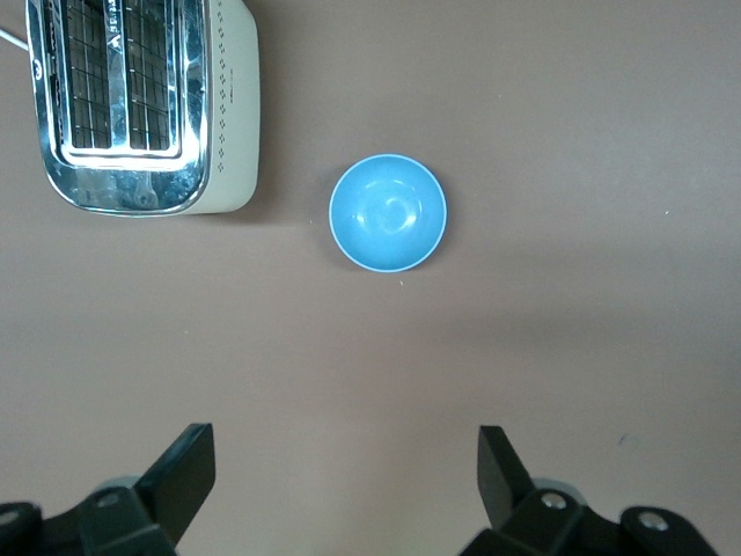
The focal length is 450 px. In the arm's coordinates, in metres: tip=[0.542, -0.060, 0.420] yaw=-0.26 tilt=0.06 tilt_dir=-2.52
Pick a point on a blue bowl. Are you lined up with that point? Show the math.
Blue bowl: pixel (387, 205)
Where the gripper would land: (378, 287)
Gap right in the picture ≈ 0.014 m
Gap up in the picture ≈ 0.105 m
Picture right, in the arm's axes = (cos(yaw), sin(yaw)) = (cos(-0.26), sin(-0.26)) = (0.966, -0.257)
Picture up, in the arm's axes = (-sin(yaw), cos(yaw)) = (0.257, 0.966)
Move = gap right * picture right + gap up * picture up = 0.014 * (0.966, -0.257) + 0.105 * (0.257, 0.966) = (0.041, 0.098) m
Goal = tip + move = (0.542, -0.060) + (0.041, 0.098) = (0.583, 0.038) m
Length of the move = sqrt(0.041^2 + 0.098^2) = 0.106 m
Lined up (within 0.02 m)? 0.106 >= 0.02, so no
